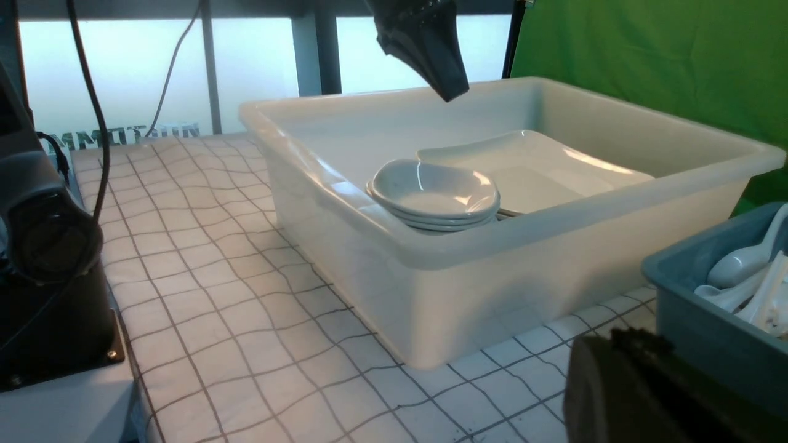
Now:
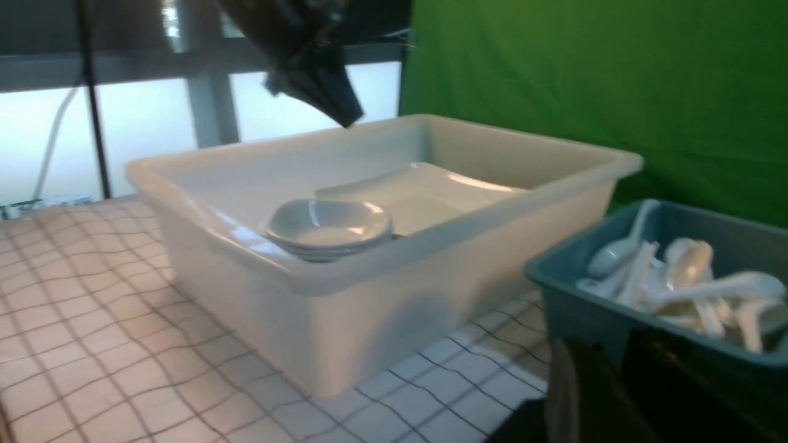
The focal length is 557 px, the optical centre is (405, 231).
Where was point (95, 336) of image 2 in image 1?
[205, 270]
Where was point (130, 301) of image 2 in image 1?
[238, 239]
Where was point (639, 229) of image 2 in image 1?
[773, 237]
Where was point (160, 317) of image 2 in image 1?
[264, 259]
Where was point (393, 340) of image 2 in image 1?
[490, 319]
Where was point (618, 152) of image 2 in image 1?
[758, 144]
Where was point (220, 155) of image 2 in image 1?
[327, 105]
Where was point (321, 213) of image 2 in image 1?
[426, 177]
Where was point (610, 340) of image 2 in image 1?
[727, 355]
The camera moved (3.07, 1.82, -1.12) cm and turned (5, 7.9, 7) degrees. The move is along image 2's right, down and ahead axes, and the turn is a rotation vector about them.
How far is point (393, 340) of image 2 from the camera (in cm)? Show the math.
Same point in image 1: (490, 319)
Lens distortion: small
Corrected for the turn = (490, 319) rotated by (-5, -7.9, -7) degrees = (427, 362)
Shift in x = 427 - 393 = 34 px
Pixels from centre = 427 - 405 = 22 px
Depth = (focal length * move right - pixels from centre * move ahead) / shift = (557 * 3.07 - 22 * (-1.12)) / 34 = (1709.99 - (-24.64)) / 34 = 1734.63 / 34 = 51.0 cm
